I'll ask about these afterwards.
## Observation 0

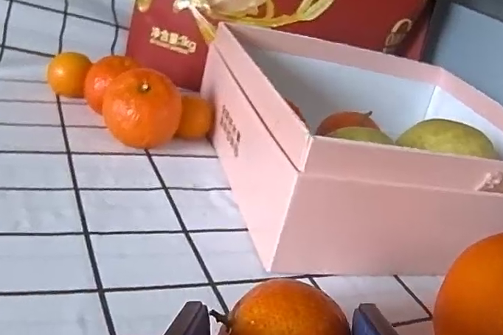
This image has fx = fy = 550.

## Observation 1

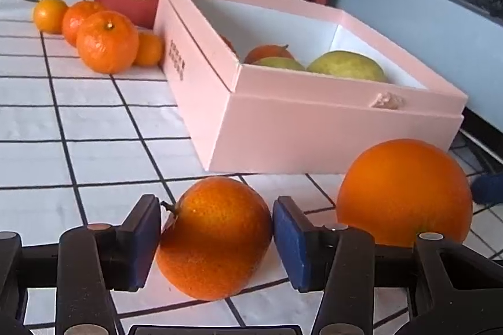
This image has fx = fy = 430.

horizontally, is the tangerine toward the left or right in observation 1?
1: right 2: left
2
